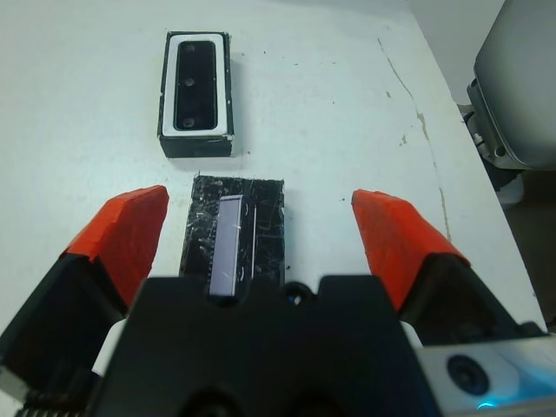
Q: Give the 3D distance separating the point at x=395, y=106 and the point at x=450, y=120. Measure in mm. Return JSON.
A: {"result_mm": 47}
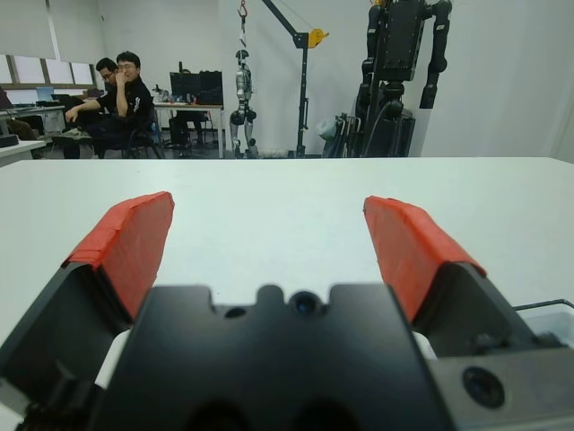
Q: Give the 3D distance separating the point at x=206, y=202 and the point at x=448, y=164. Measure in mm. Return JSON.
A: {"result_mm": 549}
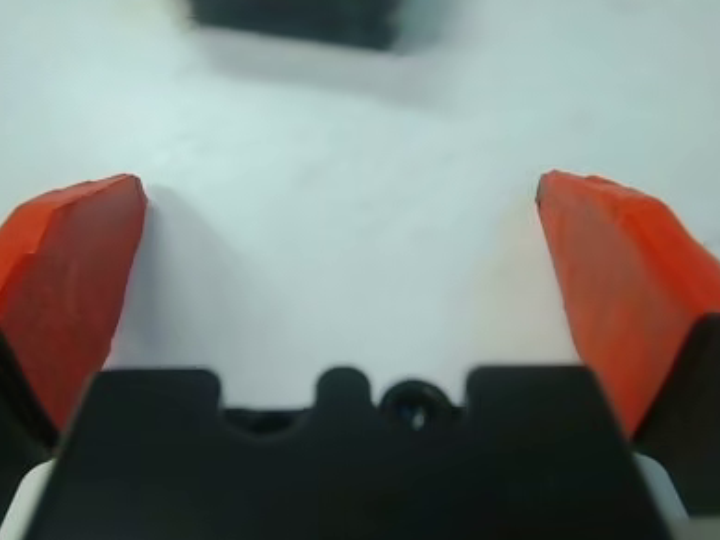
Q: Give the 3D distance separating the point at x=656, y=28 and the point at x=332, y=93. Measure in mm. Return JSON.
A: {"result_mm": 80}
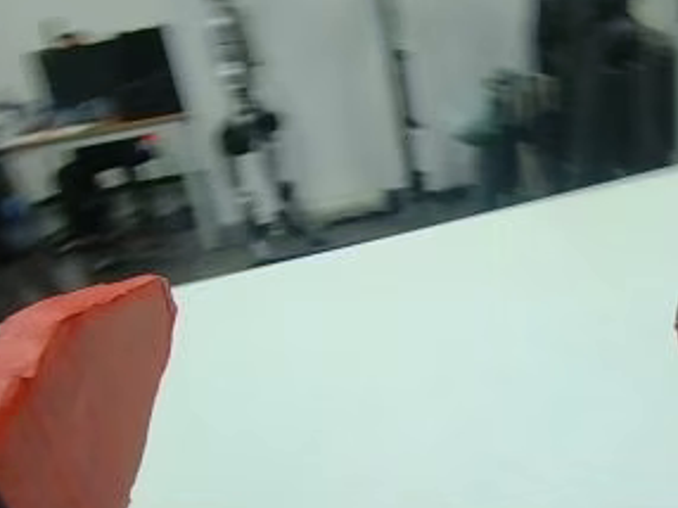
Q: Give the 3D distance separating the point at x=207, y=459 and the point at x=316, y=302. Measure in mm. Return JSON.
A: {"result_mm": 216}
